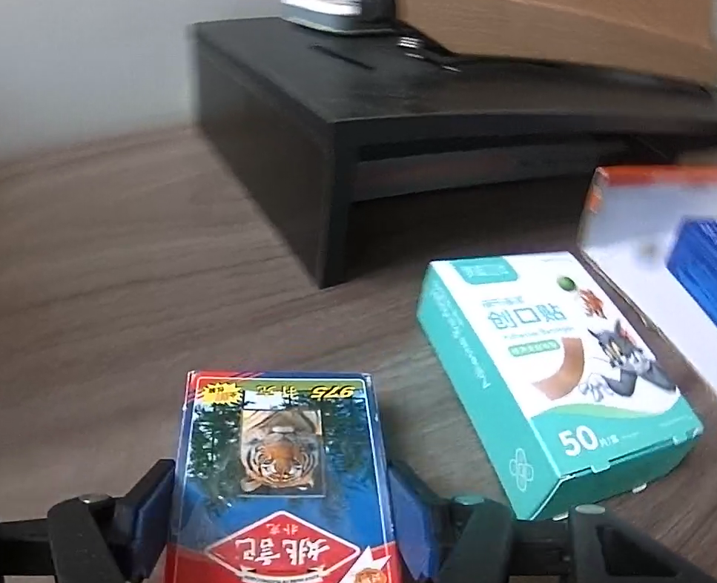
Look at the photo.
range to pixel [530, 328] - 18.7 centimeters
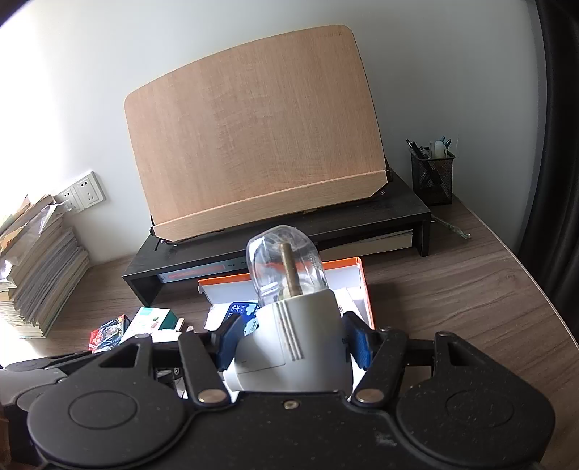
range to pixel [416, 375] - 21.1 centimeters
